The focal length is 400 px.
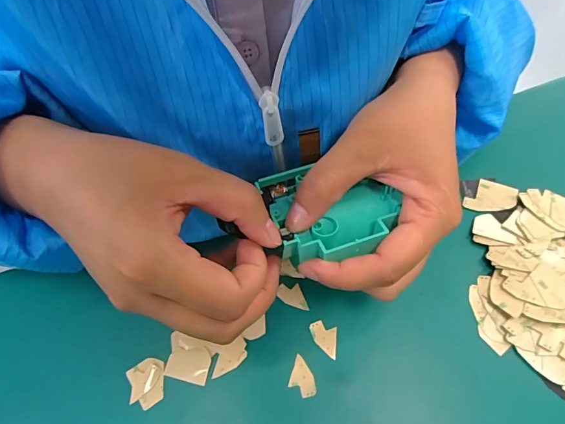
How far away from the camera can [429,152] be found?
0.210 metres

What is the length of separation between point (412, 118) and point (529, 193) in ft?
0.540

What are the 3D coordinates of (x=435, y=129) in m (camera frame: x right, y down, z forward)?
(0.081, -0.043, 0.214)

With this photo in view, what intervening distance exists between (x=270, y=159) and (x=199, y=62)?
2.68 inches

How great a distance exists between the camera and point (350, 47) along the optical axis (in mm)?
209

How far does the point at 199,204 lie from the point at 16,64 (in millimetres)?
115

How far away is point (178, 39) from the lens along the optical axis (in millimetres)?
200

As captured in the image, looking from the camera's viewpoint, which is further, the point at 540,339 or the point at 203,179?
the point at 540,339

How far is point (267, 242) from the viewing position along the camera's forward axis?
198 millimetres

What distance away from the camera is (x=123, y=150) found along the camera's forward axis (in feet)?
0.607

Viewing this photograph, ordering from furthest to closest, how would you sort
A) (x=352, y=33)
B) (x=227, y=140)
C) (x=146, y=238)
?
(x=227, y=140)
(x=352, y=33)
(x=146, y=238)

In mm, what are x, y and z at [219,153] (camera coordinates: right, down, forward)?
(-37, -33, 234)

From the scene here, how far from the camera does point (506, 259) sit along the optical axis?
283 millimetres

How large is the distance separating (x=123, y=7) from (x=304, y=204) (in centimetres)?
12.7

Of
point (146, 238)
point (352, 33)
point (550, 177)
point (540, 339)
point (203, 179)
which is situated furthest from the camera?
point (550, 177)

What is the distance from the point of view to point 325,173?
199mm

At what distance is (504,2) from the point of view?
0.981 feet

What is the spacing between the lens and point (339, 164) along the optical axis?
0.655ft

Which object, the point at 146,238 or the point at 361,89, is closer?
the point at 146,238

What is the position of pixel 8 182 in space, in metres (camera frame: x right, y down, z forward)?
(-0.135, -0.014, 0.197)

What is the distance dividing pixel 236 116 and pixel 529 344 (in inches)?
9.17

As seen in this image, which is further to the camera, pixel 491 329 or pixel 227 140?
pixel 491 329
